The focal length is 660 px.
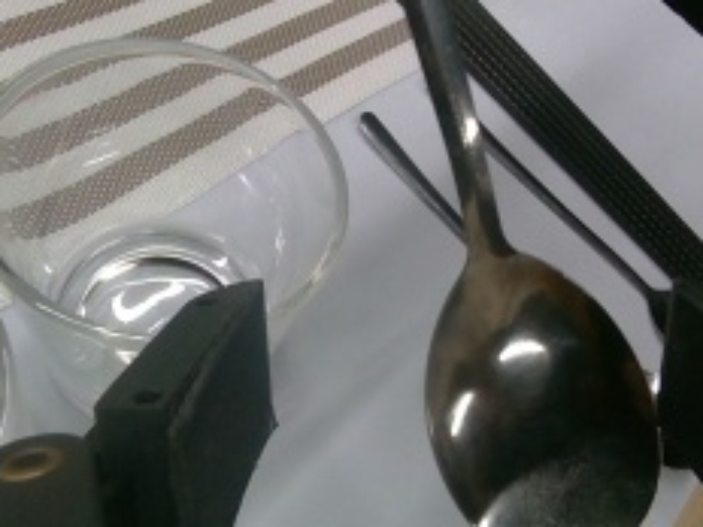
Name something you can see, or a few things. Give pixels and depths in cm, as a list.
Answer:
- spoon [534, 407]: 9.2 cm

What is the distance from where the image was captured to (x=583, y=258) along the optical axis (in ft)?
0.892

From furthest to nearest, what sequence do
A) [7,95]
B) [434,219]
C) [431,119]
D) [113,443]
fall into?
[431,119], [434,219], [7,95], [113,443]

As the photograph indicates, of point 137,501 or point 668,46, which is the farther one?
point 668,46

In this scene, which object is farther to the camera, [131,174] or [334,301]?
[334,301]

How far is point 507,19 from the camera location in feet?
1.098

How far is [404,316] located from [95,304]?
10.1 centimetres

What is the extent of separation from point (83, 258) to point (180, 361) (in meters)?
0.143

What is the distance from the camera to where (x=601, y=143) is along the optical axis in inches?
12.03

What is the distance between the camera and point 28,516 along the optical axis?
57 mm

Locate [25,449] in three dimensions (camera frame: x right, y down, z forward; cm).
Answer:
(-3.2, 1.9, 6.7)

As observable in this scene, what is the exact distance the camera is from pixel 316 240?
0.492 feet

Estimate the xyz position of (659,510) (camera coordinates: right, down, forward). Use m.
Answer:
(0.110, 0.088, 0.223)

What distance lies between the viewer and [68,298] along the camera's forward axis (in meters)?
0.195

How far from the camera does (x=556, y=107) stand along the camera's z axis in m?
0.308

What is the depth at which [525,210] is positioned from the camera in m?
0.275

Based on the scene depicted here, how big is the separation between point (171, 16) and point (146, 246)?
0.356 ft
